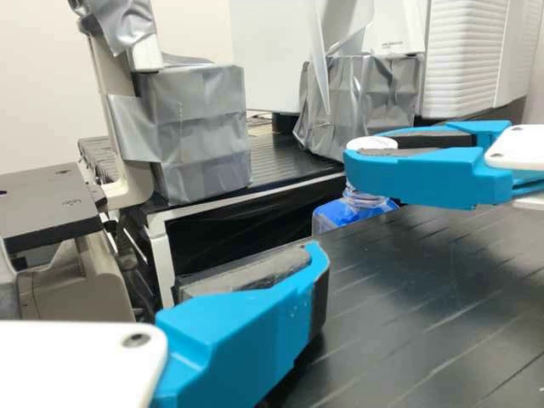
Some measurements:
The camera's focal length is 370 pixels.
Q1. I need to know which of the spot at pixel <109, 18> and the spot at pixel <331, 32> is farther from the camera. Tell me briefly.
A1. The spot at pixel <331, 32> is more distant.

Q2. What distance separates the spot at pixel <108, 284> from the camera? Tell me briefly.
A2. Around 11.8in.

Q3. Okay, the spot at pixel <120, 40> versus the spot at pixel <262, 221>: which one's closer to the camera? Tell me briefly.
A3. The spot at pixel <120, 40>.

Q4. So how far is the spot at pixel <416, 255> from the spot at pixel <211, 83>? Tell me briefly.
A4. Just about 8.4in.

Q5. The spot at pixel <416, 255>: more than 20in from the lens or not? Yes or no?
A5. No.

